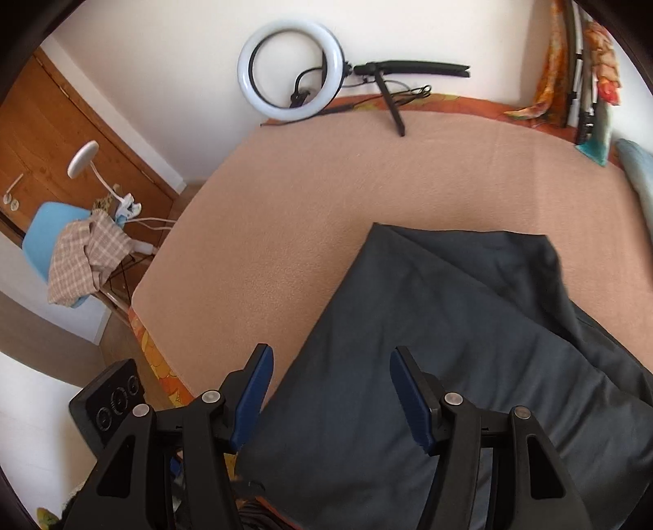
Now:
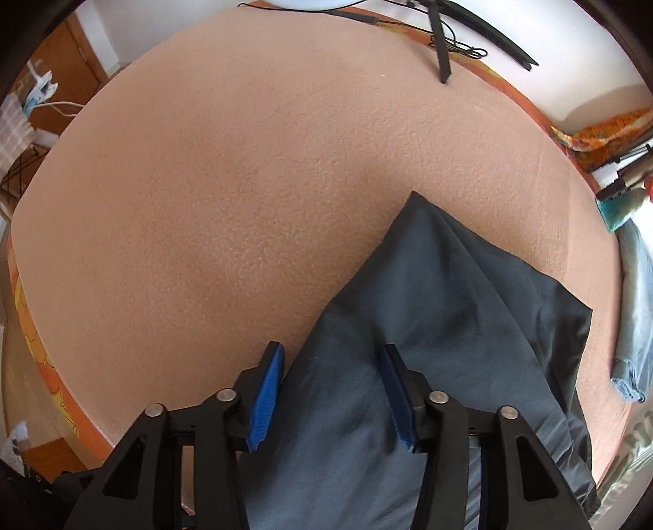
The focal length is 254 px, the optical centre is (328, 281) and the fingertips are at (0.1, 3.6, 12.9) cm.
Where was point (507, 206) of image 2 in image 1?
[460, 200]
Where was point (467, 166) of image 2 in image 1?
[420, 190]
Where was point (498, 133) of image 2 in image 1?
[448, 150]
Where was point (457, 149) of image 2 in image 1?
[412, 181]
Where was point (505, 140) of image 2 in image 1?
[455, 153]
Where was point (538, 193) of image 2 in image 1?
[493, 177]
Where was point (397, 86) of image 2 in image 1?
[369, 157]
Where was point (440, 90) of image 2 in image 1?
[400, 143]
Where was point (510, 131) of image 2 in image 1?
[461, 142]
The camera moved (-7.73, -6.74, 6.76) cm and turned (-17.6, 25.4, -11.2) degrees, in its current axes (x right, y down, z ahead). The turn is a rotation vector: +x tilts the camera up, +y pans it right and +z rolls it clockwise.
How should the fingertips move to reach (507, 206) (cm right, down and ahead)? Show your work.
Match in image 1: (460, 200)
Lens distortion: too large to triangulate
Estimated depth: about 13.5 cm
Right of the camera: about 12.2 cm
Down from the camera: about -5.1 cm
From the fingertips = (right, down, depth) - fingertips = (12.2, -5.1, 13.5) - (0.1, 3.6, 12.9) = (12.1, -8.7, 0.6) cm
Between the fingers? no
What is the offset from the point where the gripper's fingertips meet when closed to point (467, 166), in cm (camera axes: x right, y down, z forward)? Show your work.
Match in image 1: (420, 190)
Lens distortion: too large to triangulate
Estimated depth: about 13.6 cm
Right of the camera: about 9.1 cm
Down from the camera: about -7.5 cm
From the fingertips = (right, down, depth) - fingertips = (9.1, -7.5, 13.6) - (0.1, 3.6, 12.9) = (9.0, -11.1, 0.7) cm
Between the fingers? no
